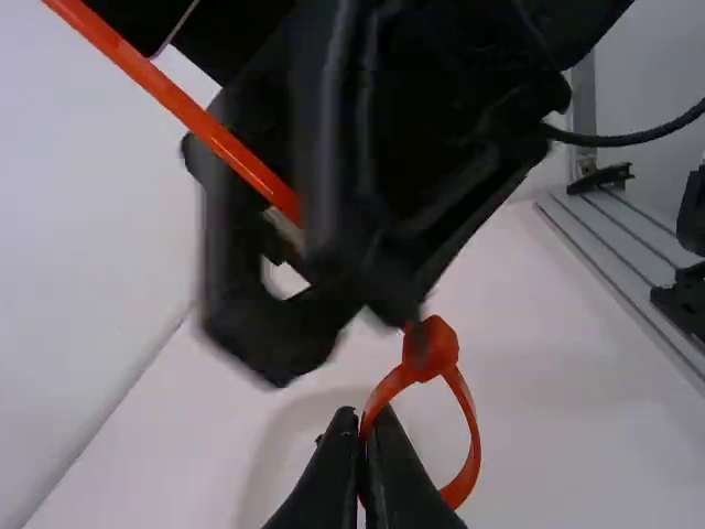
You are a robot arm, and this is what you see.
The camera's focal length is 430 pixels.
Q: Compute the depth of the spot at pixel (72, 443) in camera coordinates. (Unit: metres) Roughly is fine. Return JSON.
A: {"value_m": 0.53}
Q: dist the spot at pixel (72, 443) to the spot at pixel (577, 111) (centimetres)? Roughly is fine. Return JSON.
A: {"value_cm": 91}
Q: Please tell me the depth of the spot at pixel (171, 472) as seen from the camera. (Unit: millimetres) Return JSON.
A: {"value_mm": 455}
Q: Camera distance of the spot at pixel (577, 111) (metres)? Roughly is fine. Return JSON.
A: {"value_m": 0.75}
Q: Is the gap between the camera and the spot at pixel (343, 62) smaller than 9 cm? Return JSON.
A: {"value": true}
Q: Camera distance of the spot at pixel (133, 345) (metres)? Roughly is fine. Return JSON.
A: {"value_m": 0.67}
